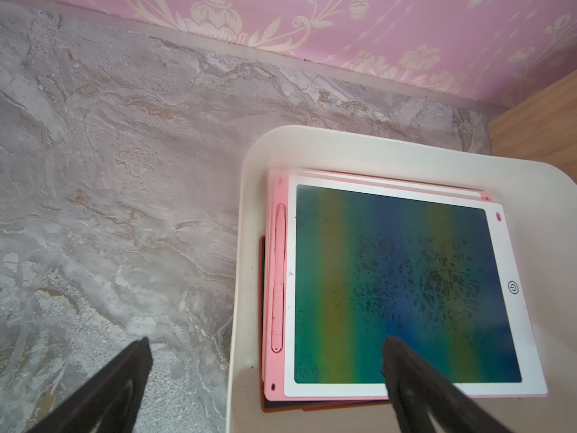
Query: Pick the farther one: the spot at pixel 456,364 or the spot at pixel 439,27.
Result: the spot at pixel 439,27
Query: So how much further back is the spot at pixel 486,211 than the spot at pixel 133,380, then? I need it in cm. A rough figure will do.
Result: ~24 cm
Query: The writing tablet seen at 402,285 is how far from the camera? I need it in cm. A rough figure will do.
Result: ~27 cm
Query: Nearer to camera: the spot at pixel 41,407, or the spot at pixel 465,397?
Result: the spot at pixel 465,397
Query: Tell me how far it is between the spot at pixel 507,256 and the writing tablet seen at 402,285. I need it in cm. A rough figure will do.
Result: ~15 cm
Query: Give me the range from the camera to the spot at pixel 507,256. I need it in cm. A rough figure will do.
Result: ~32 cm
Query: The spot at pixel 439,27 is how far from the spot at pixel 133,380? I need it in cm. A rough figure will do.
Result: ~42 cm
